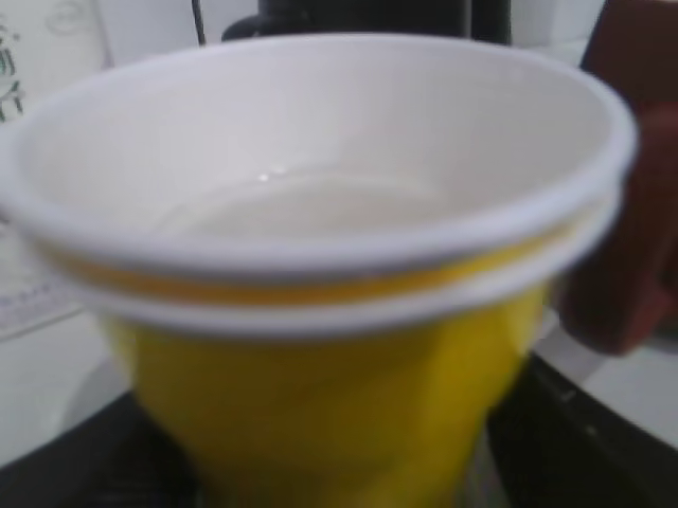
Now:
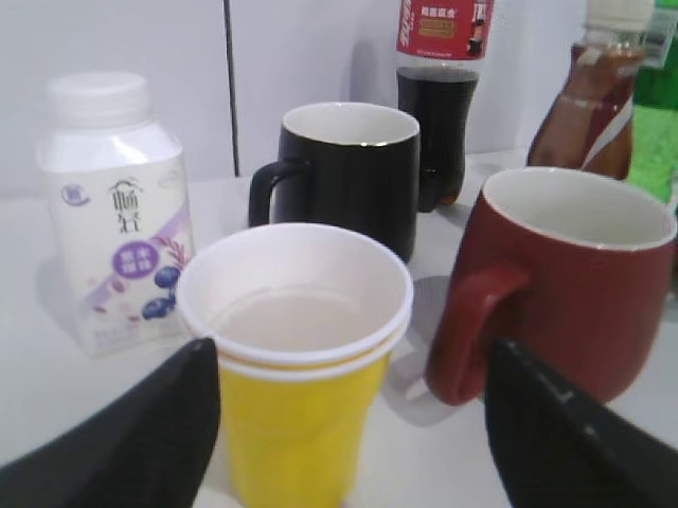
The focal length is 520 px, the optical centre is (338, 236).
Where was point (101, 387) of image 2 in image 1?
[3, 390]
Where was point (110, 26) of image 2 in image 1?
out of view
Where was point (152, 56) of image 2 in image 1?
out of view
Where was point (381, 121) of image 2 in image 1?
out of view
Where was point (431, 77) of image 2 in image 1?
out of view
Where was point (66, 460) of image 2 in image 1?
on the gripper
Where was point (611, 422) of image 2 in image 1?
on the gripper
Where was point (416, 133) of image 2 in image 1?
out of view
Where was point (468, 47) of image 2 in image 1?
out of view
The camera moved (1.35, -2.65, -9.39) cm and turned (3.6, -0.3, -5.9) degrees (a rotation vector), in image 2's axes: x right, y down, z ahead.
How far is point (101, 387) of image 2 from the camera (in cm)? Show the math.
Same point in image 1: (3, 390)
Lens distortion: small
Corrected for the turn = (3, 390) rotated by (-3.6, 0.3, 5.9) degrees = (-15, 390)
Parallax in x = -15 - 101 = -116 px
Pixels from centre = -15 - 338 = -353 px
Depth = (focal length * move right - pixels from centre * move ahead) / parallax = (520 * 1.35 - (-353) * (-9.39)) / (-116) = (702 - 3314.67) / (-116) = -2612.67 / (-116) = 22.5 cm
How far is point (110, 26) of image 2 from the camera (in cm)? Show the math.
Same point in image 1: out of view, so can't triangulate
Estimated depth ~ 35.9 cm
